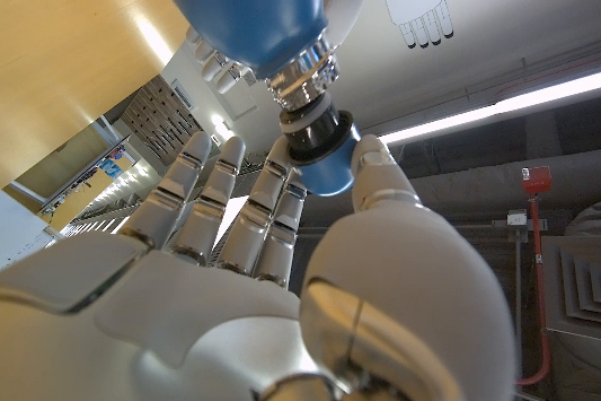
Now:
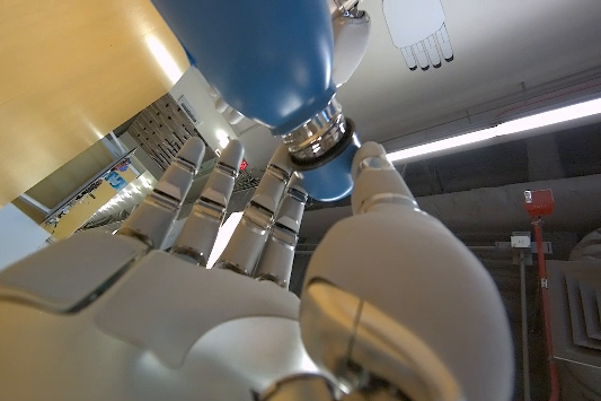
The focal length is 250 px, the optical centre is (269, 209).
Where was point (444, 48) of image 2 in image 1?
[444, 23]
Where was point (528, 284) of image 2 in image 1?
[523, 261]
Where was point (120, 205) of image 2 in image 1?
[116, 193]
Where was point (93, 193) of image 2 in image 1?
[88, 182]
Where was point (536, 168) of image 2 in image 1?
[534, 146]
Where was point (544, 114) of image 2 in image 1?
[544, 90]
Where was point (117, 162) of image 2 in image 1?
[112, 149]
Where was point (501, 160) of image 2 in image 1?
[499, 139]
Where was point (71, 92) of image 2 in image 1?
[55, 69]
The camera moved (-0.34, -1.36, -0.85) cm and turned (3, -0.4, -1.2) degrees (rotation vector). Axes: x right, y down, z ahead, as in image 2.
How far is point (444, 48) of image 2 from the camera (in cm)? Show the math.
In image 1: (444, 23)
Lens distortion: small, but non-square pixels can throw off triangulation
Depth ≈ 301.2 cm
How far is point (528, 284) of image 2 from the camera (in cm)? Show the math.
In image 1: (523, 261)
Lens distortion: small
With the camera's turn undone = (523, 261) rotated by (-3, 0.4, 1.2) degrees = (529, 281)
Disparity in y = 281 − 284 = -3 px, too small to triangulate
Depth ≈ 193.5 cm
